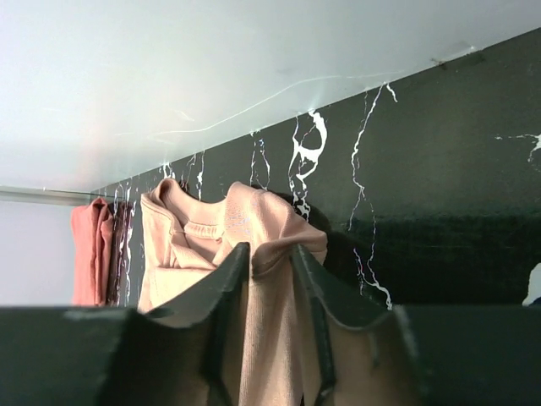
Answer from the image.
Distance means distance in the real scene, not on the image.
### Pixel (371, 237) from pixel (168, 310), distance? No need to be exact.
~9 cm

### Give me the range from the camera to pixel (117, 201). No need to be exact.
Roughly 53 cm.

### Which has the larger depth value, pixel (32, 73) or pixel (20, 262)?
I'd go with pixel (20, 262).

### How far into the scene is pixel (168, 310), counting from the camera? No need to be exact.
Maybe 7 cm.

### Please verify whether the lens is less than 40 cm from pixel (30, 285). Write 1 for yes and 0 for no.
0

### Estimate how far from the lens pixel (371, 237) is. No need to be exact.
About 14 cm.

